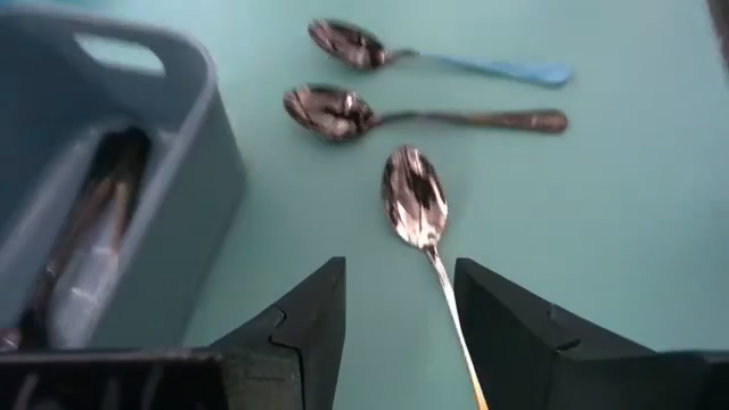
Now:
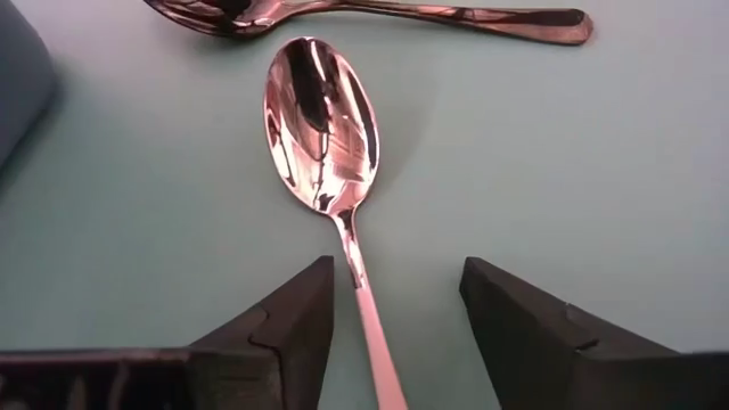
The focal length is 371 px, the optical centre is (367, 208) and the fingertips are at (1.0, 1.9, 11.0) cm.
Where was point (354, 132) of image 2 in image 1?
[437, 202]
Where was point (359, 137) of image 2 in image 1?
[440, 205]
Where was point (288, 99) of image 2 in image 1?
[398, 184]
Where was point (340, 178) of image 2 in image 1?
[428, 227]
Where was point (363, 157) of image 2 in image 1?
[441, 214]
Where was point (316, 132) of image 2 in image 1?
[415, 205]
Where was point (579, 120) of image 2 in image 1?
[563, 180]
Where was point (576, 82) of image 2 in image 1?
[561, 155]
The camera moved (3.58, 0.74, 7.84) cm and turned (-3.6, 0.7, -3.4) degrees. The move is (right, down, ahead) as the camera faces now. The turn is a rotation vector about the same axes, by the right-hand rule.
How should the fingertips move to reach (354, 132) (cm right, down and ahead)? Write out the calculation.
Match in image 1: (437, 202)
Lens distortion: small
Corrected for the turn = (437, 202) rotated by (3.6, -0.7, 3.4) degrees = (433, 183)
Shift in x = 433 - 354 = 79 px
Pixels from centre = 433 - 367 = 66 px
Depth = (focal length × move right - pixels from centre × move ahead) / shift = (371 × 3.58 - 66 × 7.84) / 79 = (1328.18 - 517.44) / 79 = 810.74 / 79 = 10.3 cm
Right of the camera = (x - centre x) × depth / focal length = (354 - 367) × 10.3 / 371 = -0.4 cm
Down from the camera = (y - centre y) × depth / focal length = (132 - 208) × 10.3 / 371 = -2.1 cm
Offset = (right, down, depth) - fingertips = (-0.4, -2.1, 10.3) - (1.0, 1.9, 11.0) = (-1.4, -4.0, -0.7) cm
Between the fingers? no
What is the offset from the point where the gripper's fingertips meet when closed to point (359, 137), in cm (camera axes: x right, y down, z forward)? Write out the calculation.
Match in image 1: (440, 205)
Lens distortion: small
Corrected for the turn = (440, 205) rotated by (3.6, -0.7, 3.4) degrees = (436, 186)
Shift in x = 436 - 359 = 77 px
Pixels from centre = 436 - 367 = 69 px
Depth = (focal length × move right - pixels from centre × move ahead) / shift = (371 × 3.58 - 69 × 7.84) / 77 = (1328.18 - 540.96) / 77 = 787.22 / 77 = 10.2 cm
Right of the camera = (x - centre x) × depth / focal length = (359 - 367) × 10.2 / 371 = -0.2 cm
Down from the camera = (y - centre y) × depth / focal length = (137 - 208) × 10.2 / 371 = -2.0 cm
Offset = (right, down, depth) - fingertips = (-0.2, -2.0, 10.2) - (1.0, 1.9, 11.0) = (-1.2, -3.9, -0.8) cm
Between the fingers? no
